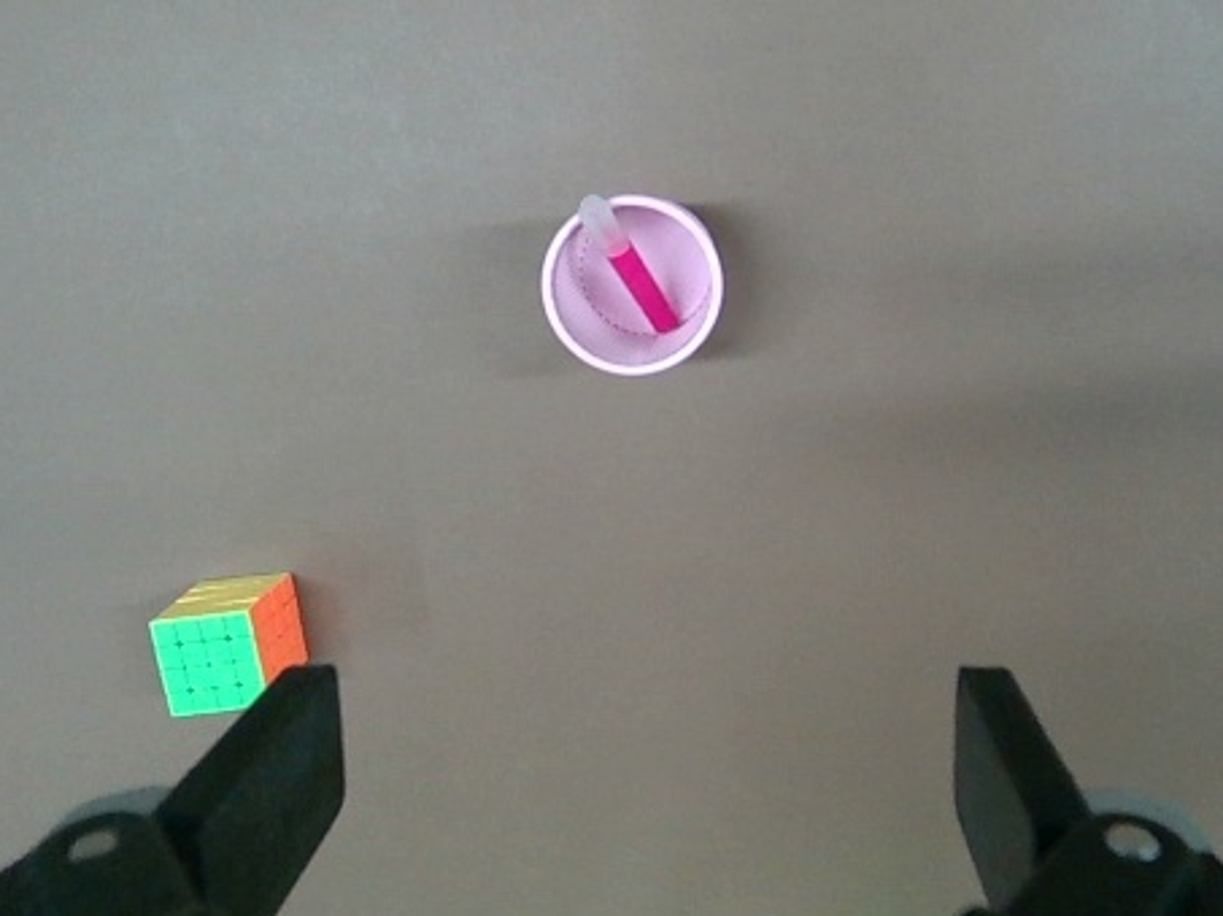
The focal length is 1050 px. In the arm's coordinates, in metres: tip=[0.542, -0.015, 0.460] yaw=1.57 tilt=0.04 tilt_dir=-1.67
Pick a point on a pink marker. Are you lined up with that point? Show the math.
Pink marker: pixel (608, 236)
Where the gripper would land: (727, 374)
Error right in the image: about -0.055 m
Error up in the image: about 0.082 m
Image right, in the arm's axes = (cos(yaw), sin(yaw)) = (cos(1.57), sin(1.57)) = (0.001, 1.000)
Image up, in the arm's axes = (-sin(yaw), cos(yaw)) = (-1.000, 0.001)
Move = error right * image right + error up * image up = -0.055 * (0.001, 1.000) + 0.082 * (-1.000, 0.001) = (-0.082, -0.055) m
Goal = tip + move = (0.542, -0.015) + (-0.082, -0.055) = (0.460, -0.070) m
Length of the move = sqrt((-0.082)^2 + (-0.055)^2) = 0.099 m
Lined up (within 0.02 m)? 0.099 >= 0.02, so no
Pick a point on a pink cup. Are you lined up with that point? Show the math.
Pink cup: pixel (595, 317)
Where the gripper would land: (727, 374)
Error right in the image: about -0.073 m
Error up in the image: about 0.037 m
Image right, in the arm's axes = (cos(yaw), sin(yaw)) = (cos(1.57), sin(1.57)) = (0.001, 1.000)
Image up, in the arm's axes = (-sin(yaw), cos(yaw)) = (-1.000, 0.001)
Move = error right * image right + error up * image up = -0.073 * (0.001, 1.000) + 0.037 * (-1.000, 0.001) = (-0.037, -0.073) m
Goal = tip + move = (0.542, -0.015) + (-0.037, -0.073) = (0.505, -0.088) m
Length of the move = sqrt((-0.037)^2 + (-0.073)^2) = 0.082 m
Lined up (within 0.02 m)? 0.082 >= 0.02, so no
